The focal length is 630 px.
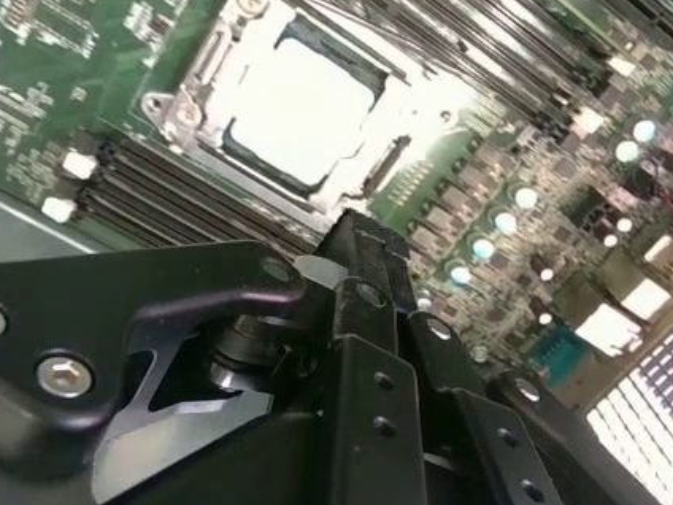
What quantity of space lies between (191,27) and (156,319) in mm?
167

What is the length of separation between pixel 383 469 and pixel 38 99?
0.216m

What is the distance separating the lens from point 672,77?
24.4cm

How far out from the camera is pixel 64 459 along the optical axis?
0.068 meters

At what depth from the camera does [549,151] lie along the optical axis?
0.255 m

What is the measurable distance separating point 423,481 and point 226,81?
7.25 inches

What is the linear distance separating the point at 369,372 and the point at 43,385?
0.046 meters

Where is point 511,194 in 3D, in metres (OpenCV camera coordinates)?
(0.072, -0.023, 0.260)

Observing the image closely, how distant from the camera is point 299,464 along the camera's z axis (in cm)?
8.1

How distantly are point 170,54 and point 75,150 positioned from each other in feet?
0.161

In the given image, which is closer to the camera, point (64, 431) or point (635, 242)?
point (64, 431)

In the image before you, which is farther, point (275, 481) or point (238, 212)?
point (238, 212)

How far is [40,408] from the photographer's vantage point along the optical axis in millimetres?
65

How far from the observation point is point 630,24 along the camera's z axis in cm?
23.4

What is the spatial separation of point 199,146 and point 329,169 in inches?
2.03

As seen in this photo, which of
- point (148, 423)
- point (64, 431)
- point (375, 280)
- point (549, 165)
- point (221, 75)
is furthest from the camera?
point (549, 165)

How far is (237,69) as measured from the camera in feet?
0.747

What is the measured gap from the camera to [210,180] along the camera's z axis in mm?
253

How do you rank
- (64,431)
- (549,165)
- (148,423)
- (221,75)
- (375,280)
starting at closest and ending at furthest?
(64,431)
(148,423)
(375,280)
(221,75)
(549,165)

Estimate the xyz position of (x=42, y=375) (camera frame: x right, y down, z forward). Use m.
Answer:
(-0.033, 0.014, 0.069)

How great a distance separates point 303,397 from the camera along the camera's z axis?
4.13 inches

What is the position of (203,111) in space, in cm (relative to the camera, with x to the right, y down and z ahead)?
(-5.0, -5.2, 23.6)

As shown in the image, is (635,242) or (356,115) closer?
(356,115)
